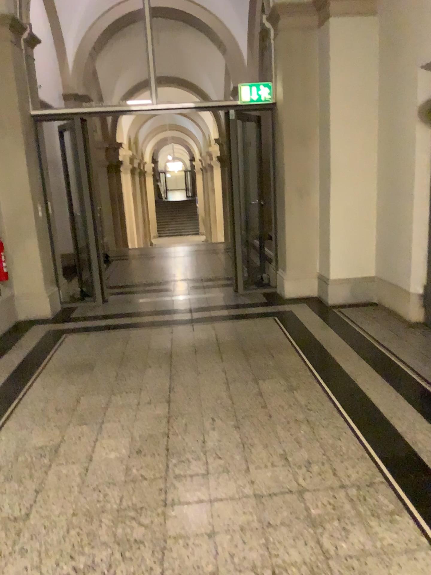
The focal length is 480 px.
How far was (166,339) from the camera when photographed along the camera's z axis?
4.34 m

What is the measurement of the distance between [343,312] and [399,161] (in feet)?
4.96

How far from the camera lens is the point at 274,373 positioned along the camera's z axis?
136 inches

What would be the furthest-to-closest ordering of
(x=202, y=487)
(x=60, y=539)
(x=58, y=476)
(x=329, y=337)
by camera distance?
(x=329, y=337) > (x=58, y=476) > (x=202, y=487) > (x=60, y=539)

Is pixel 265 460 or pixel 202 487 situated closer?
pixel 202 487

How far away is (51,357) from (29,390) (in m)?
0.66

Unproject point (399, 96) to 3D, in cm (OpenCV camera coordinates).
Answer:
(161, -166, 418)

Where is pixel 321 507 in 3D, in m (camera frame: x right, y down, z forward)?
(0.45, 0.94, 2.03)

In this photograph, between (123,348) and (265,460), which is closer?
(265,460)

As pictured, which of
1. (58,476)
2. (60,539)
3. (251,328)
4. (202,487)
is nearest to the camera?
(60,539)

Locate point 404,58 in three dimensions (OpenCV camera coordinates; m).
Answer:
(1.60, -1.94, 4.06)

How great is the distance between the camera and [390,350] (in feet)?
12.2

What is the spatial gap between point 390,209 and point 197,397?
2656 mm

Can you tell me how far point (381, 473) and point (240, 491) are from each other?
667mm

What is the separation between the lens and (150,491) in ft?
7.19

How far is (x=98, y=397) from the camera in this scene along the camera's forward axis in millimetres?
3191

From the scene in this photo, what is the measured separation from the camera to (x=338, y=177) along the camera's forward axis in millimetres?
4938

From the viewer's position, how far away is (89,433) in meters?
2.73

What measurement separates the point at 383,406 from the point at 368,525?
40.5 inches

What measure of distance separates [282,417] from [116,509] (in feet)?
3.65

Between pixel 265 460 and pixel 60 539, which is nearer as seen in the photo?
pixel 60 539

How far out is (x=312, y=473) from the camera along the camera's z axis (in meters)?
2.26

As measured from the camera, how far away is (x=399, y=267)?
14.5ft
